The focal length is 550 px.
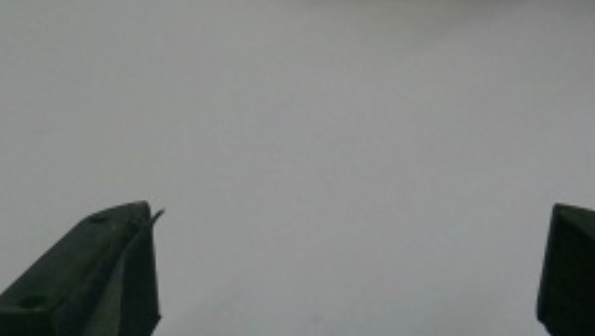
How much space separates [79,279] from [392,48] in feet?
0.75

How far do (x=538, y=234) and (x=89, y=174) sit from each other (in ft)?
0.56

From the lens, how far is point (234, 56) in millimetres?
277

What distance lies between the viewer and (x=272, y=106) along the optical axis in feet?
0.80

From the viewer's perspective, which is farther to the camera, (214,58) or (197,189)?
(214,58)

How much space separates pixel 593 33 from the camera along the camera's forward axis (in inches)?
11.03

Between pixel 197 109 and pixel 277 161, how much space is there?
0.172 feet

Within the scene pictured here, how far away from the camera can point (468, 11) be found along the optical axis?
0.30 m

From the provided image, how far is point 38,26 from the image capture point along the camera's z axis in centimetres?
31.1

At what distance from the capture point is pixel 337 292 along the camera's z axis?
17.0 centimetres

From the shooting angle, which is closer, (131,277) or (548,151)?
(131,277)

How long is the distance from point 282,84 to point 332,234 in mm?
95

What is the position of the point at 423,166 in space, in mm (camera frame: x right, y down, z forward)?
(49, 0, 212)

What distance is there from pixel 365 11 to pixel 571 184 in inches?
6.04

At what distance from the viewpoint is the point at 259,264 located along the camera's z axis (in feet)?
0.59

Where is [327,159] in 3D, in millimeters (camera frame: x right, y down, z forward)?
(12, -3, 217)

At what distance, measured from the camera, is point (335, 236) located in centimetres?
18.7

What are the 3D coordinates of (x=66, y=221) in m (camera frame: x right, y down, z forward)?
(-0.084, 0.020, 0.198)

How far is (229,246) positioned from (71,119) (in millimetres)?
109

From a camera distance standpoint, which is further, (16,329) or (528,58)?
(528,58)

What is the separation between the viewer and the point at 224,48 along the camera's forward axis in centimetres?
28.3

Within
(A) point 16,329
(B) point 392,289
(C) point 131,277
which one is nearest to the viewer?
(A) point 16,329

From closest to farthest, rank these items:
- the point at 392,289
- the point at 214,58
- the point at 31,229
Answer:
the point at 392,289, the point at 31,229, the point at 214,58
